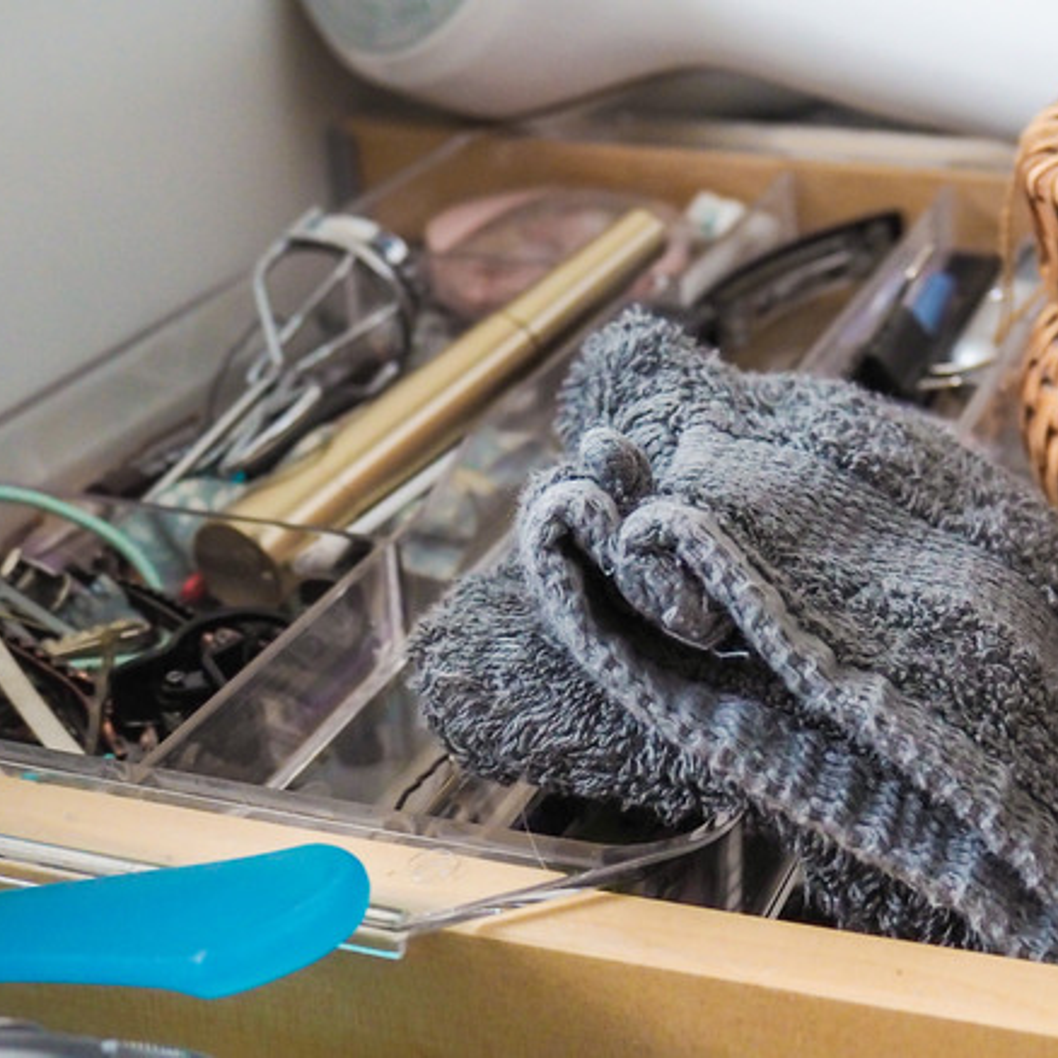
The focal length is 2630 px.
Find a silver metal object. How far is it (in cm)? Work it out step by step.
Position in the image: (315, 365)
Endpoints: (148, 501), (390, 233)
Apparent span = sqrt((390 - 148)**2 + (501 - 233)**2) = 361 px
Physical span ~ 8.7 cm
Depth = focal length * physical span / apparent span = 2630 * 8.7 / 361 = 63.4 cm
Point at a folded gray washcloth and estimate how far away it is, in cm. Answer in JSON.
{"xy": [921, 696], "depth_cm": 44.5}
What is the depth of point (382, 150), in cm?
76.4
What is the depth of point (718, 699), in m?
0.44
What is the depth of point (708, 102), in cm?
77.5
